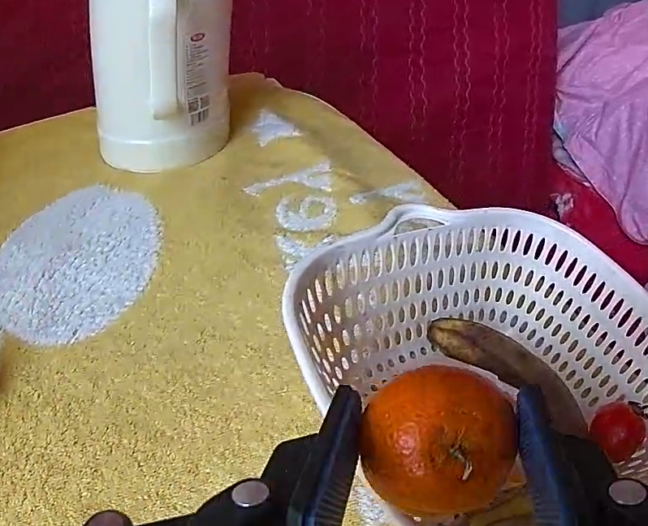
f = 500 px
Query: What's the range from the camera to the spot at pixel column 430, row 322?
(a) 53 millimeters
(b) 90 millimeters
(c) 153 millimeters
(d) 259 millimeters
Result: (d)
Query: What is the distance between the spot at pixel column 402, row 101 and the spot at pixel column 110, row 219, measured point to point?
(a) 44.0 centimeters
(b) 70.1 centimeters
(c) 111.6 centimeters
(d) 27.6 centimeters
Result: (b)
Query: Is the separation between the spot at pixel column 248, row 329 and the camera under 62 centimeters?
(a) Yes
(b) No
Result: (a)
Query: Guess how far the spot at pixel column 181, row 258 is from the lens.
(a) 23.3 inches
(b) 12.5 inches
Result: (b)
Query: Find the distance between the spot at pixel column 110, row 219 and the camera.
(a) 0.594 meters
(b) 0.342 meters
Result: (b)
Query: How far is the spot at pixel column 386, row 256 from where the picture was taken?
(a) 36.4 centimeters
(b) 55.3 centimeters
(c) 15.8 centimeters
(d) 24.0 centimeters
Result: (d)
